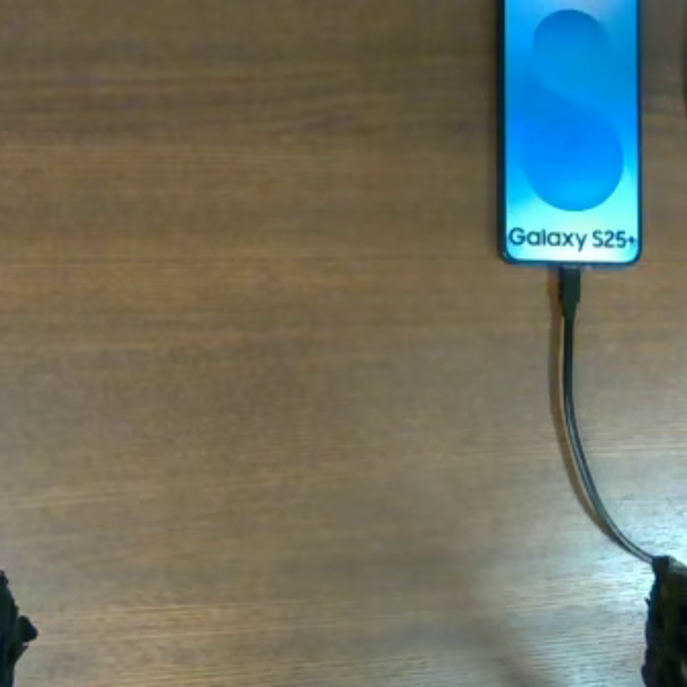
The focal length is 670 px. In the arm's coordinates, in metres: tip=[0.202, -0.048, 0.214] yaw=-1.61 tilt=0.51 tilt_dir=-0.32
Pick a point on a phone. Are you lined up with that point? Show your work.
Phone: pixel (571, 39)
Where the gripper would land: (261, 456)
Gap right in the image: about 0.152 m
Gap up in the image: about 0.209 m
Image right, in the arm's axes = (cos(yaw), sin(yaw)) = (cos(-1.61), sin(-1.61)) = (-0.039, -0.999)
Image up, in the arm's axes = (-sin(yaw), cos(yaw)) = (0.999, -0.039)
Move = gap right * image right + gap up * image up = 0.152 * (-0.039, -0.999) + 0.209 * (0.999, -0.039) = (0.203, -0.160) m
New position = tip + move = (0.202, -0.048) + (0.203, -0.160) = (0.405, -0.208) m
Distance to move = sqrt(0.203^2 + (-0.160)^2) = 0.258 m
Lined up (within 0.02 m)? 0.258 >= 0.02, so no
